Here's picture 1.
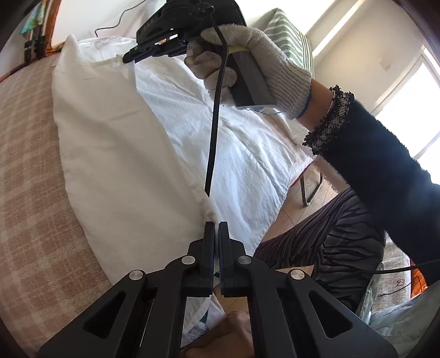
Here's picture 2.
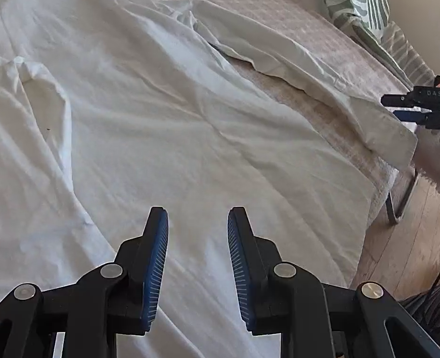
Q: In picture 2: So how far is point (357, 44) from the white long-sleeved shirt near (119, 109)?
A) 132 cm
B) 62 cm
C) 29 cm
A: B) 62 cm
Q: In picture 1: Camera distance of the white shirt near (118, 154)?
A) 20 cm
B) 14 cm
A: B) 14 cm
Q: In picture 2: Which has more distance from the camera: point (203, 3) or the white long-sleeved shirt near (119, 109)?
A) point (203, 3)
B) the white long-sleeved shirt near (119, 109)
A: A) point (203, 3)
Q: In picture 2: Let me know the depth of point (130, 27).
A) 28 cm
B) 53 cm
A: A) 28 cm
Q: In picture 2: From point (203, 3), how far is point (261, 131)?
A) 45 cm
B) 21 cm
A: B) 21 cm
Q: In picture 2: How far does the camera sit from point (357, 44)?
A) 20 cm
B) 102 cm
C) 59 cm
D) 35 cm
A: C) 59 cm
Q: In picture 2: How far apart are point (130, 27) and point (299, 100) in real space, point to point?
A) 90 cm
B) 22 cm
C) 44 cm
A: B) 22 cm
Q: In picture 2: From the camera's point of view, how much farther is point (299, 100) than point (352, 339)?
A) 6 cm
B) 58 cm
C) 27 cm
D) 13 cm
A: C) 27 cm
